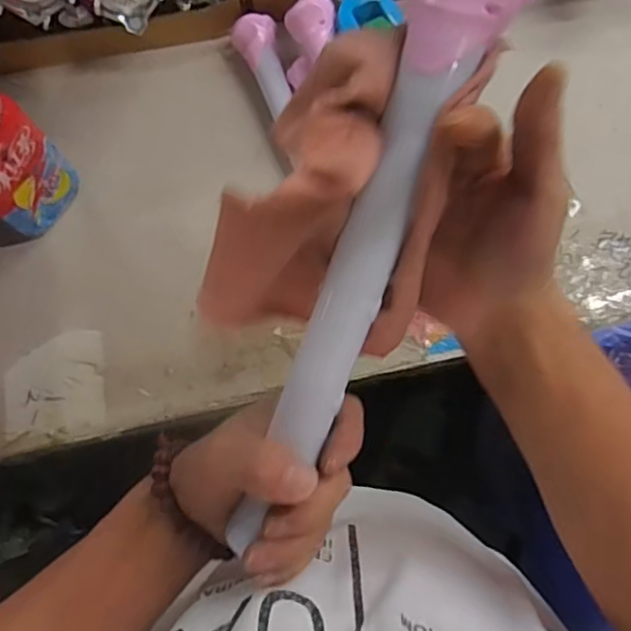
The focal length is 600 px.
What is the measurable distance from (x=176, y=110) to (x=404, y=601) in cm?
58.0

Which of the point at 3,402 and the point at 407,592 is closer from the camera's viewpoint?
the point at 407,592

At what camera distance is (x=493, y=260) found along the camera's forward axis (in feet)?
0.855

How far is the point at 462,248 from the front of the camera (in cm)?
27.3

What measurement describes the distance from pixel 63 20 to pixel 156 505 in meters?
0.587

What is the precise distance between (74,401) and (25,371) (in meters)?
0.059

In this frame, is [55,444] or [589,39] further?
[589,39]

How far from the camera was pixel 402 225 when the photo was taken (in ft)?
0.858

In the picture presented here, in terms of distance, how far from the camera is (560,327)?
27.8 centimetres

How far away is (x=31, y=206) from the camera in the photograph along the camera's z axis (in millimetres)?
618

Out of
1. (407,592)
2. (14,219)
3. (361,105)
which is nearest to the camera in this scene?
(361,105)

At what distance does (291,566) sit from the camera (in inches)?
12.06

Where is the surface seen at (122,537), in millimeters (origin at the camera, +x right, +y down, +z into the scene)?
(-103, 117, 340)

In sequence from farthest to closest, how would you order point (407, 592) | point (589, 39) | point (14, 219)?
1. point (589, 39)
2. point (14, 219)
3. point (407, 592)

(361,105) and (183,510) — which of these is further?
(183,510)

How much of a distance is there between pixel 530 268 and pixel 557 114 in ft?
0.214

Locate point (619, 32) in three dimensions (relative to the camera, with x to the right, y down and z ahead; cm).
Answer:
(37.6, -35.0, 70.4)

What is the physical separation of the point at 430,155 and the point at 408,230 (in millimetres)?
34

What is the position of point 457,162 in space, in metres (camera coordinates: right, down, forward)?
(0.064, -0.069, 0.263)

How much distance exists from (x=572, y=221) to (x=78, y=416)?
1.834 ft

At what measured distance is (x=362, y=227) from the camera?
265 mm

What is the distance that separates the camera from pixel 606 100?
27.29 inches

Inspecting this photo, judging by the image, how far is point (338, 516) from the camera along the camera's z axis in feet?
1.264
